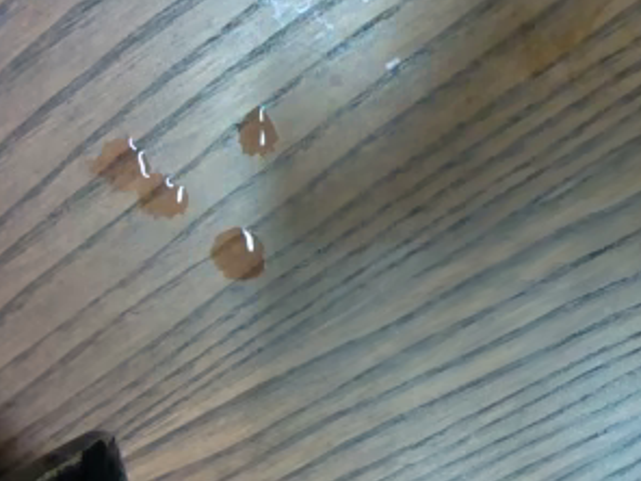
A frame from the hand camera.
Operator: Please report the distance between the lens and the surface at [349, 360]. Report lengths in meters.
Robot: It's about 0.189 m away.
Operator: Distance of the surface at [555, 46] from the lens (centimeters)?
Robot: Approximately 15.3 cm.
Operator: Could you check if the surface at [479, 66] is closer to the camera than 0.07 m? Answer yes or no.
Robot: no
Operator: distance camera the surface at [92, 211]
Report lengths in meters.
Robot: The camera is 0.186 m from the surface at [92, 211].
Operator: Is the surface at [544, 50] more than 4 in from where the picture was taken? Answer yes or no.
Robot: yes
